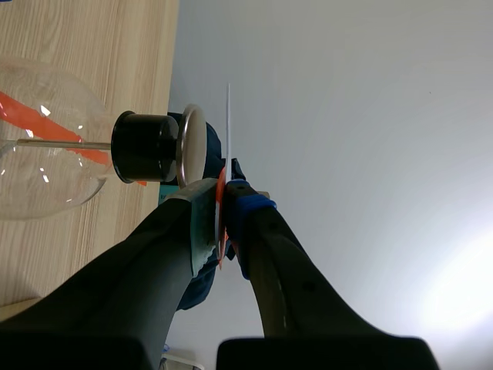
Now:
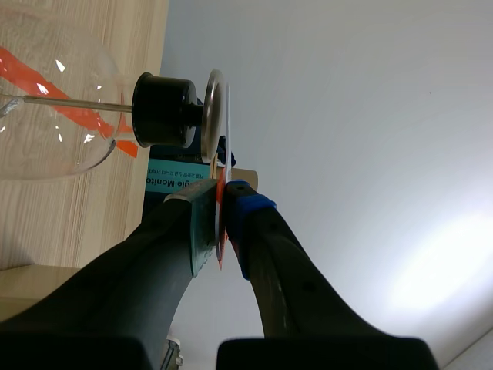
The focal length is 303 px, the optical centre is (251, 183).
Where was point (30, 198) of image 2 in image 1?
[35, 234]
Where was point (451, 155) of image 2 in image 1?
[470, 163]
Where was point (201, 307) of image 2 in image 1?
[223, 332]
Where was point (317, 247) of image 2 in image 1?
[338, 266]
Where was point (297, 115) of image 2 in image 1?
[307, 133]
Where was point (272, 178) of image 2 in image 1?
[286, 197]
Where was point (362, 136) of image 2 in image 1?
[374, 149]
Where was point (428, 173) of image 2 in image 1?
[448, 183]
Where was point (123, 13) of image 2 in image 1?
[126, 51]
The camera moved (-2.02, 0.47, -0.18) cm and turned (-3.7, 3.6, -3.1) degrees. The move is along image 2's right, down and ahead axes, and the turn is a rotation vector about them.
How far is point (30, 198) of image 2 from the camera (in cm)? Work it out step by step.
Match in image 1: (35, 234)
Lens distortion: small
With the camera's turn undone = (35, 234) rotated by (3.7, -3.6, 3.1) degrees = (5, 203)
Parallax in x = 5 - 30 = -25 px
Pixels from centre = 5 - 251 = -246 px
Depth = (focal length * move right - pixels from centre * move ahead) / parallax = (303 * (-2.02) - (-246) * (-0.18)) / (-25) = (-612.06 - 44.28) / (-25) = -656.34 / (-25) = 26.3 cm
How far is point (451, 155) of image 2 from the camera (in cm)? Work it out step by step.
Match in image 1: (470, 163)
Lens distortion: small
With the camera's turn undone = (470, 163) rotated by (3.7, -3.6, 3.1) degrees = (444, 155)
Parallax in x = 444 - 451 = -7 px, too small to triangulate
Estimated depth ≈ 105.8 cm
